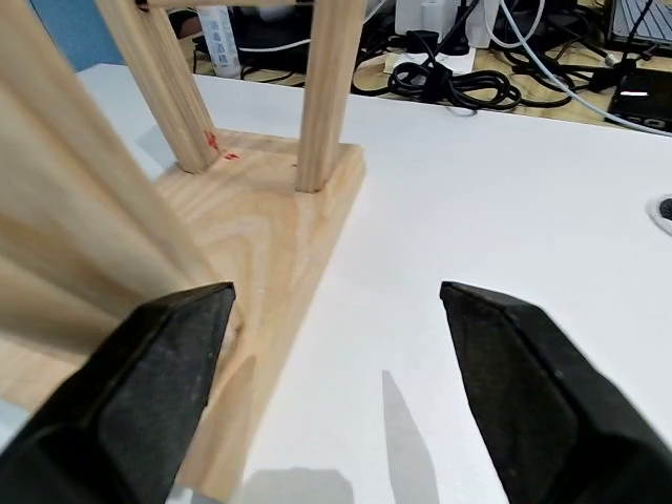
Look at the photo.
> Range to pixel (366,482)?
12.7 cm
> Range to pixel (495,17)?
39.4 cm
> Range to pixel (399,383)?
15.2 cm
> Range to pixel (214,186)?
24.1 cm
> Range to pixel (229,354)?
15.0 cm
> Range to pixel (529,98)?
37.1 cm
